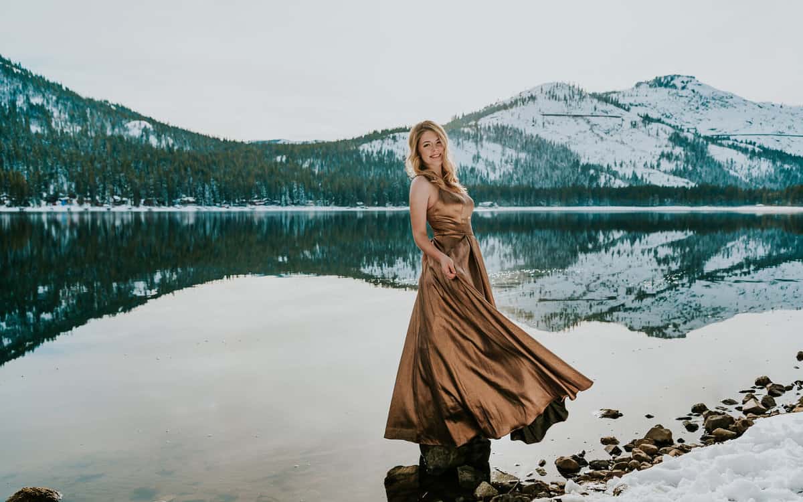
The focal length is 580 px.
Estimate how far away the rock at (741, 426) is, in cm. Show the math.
Edge pixels: (736, 434), (754, 418)
True size ≈ 24.8 cm
Size in pixels = √((754 - 736)² + (434 - 418)²) = 24 px
Depth = focal length · true size / size in pixels = 580 · 24.8 / 24 = 599.3 cm
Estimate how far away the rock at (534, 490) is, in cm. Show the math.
Edge pixels: (521, 493), (547, 485)
True size ≈ 23.6 cm
Size in pixels = √((547 - 521)² + (493 - 485)²) = 27 px
Depth = focal length · true size / size in pixels = 580 · 23.6 / 27 = 507.0 cm
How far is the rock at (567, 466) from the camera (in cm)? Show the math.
Edge pixels: (555, 465), (580, 465)
True size ≈ 23.2 cm
Size in pixels = 580 - 555 = 25 px
Depth = focal length · true size / size in pixels = 580 · 23.2 / 25 = 538.2 cm
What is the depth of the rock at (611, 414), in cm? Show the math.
Edge pixels: (600, 412), (623, 415)
True size ≈ 26.9 cm
Size in pixels = √((623 - 600)² + (415 - 412)²) = 23 px
Depth = focal length · true size / size in pixels = 580 · 26.9 / 23 = 678.3 cm
